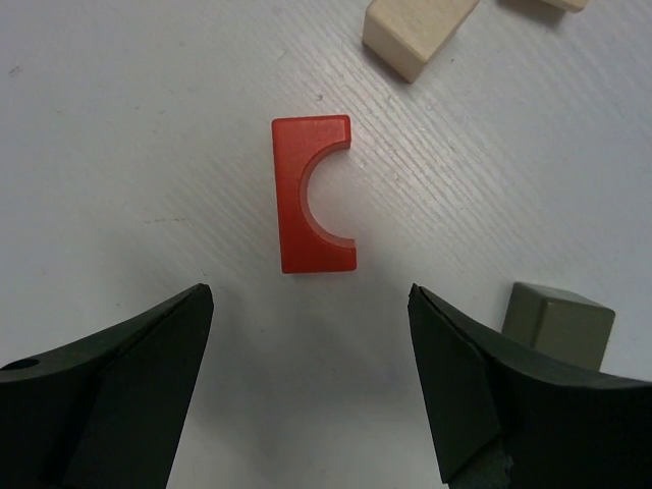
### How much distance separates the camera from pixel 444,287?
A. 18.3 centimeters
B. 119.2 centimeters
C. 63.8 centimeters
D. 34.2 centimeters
A.

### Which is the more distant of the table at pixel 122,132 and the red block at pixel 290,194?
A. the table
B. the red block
A.

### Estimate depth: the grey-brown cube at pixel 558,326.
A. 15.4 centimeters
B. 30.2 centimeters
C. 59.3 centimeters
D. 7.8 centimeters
A.

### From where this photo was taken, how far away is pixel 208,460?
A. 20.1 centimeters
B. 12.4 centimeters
A.

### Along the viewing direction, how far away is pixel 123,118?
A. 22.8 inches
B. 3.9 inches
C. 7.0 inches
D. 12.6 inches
C.

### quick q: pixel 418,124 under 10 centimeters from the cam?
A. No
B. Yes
A.

